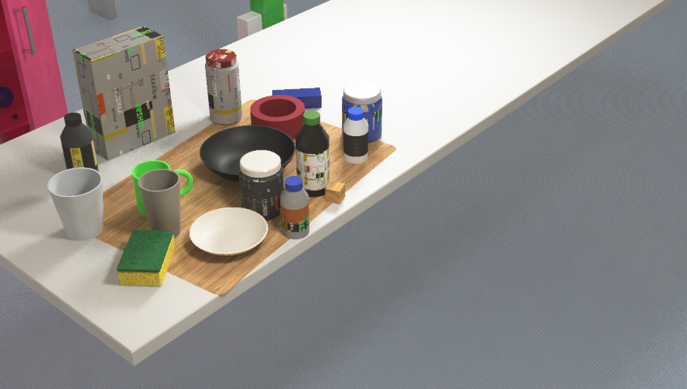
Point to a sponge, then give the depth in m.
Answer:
(146, 258), 1.464 m

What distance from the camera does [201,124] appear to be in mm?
1890

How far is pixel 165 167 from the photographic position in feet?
5.32

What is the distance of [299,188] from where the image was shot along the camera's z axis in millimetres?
1517

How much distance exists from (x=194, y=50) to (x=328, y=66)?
1.80m

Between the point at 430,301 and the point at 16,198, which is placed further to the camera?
the point at 430,301

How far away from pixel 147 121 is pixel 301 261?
92.8cm

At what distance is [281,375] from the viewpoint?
225.0 cm

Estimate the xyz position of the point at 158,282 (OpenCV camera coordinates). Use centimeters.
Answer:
(-29.5, 14.0, 145.3)

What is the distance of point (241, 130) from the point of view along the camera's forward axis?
70.57 inches

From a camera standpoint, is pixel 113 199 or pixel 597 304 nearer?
pixel 113 199

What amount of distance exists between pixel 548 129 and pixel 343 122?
1605 millimetres

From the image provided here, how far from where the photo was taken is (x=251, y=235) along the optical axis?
1.56 metres

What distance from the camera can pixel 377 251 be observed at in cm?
266.0

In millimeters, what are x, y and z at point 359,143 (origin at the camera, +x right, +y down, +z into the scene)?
(30, -96, 1737)

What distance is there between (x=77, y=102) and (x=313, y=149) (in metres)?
2.06

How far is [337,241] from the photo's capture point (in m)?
2.70

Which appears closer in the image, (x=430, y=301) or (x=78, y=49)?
(x=78, y=49)

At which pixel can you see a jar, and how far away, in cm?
(366, 101), 176.7 cm
